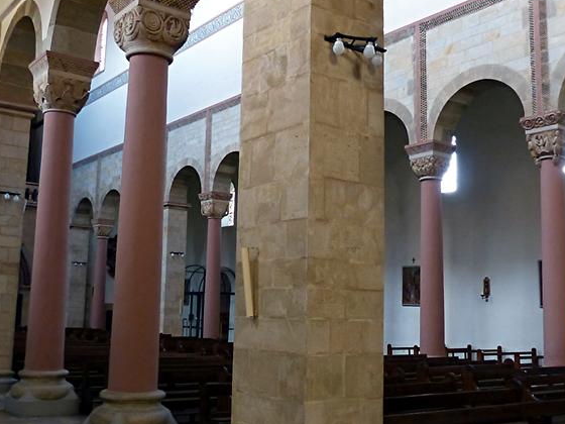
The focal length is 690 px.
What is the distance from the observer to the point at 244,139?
4.94m

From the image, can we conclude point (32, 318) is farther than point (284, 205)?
Yes

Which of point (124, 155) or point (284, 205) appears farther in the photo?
point (124, 155)

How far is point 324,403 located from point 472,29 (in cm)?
1059

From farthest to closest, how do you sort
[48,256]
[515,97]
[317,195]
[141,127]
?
[515,97] > [48,256] > [141,127] > [317,195]

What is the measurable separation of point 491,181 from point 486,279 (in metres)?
2.39

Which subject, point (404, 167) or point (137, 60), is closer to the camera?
point (137, 60)

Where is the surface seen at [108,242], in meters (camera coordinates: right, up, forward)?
(-6.29, -1.11, 24.84)

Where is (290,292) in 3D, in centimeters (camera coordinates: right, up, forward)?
(5, -51, 438)

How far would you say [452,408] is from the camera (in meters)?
5.82

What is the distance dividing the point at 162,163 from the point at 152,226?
0.67 metres

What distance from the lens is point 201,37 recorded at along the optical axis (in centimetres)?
2016

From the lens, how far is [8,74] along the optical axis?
11.3m

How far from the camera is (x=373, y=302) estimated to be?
460 centimetres

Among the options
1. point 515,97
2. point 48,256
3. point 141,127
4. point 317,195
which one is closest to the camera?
point 317,195

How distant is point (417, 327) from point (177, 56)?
35.5 feet

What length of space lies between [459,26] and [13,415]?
10.3 meters

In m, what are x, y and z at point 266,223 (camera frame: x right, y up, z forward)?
(-0.11, -0.08, 4.66)

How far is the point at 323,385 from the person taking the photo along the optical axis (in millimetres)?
4235

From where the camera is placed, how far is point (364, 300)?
4.54 meters

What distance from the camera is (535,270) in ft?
51.6

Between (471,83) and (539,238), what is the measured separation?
15.0 feet

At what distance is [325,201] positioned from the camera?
4.42 meters
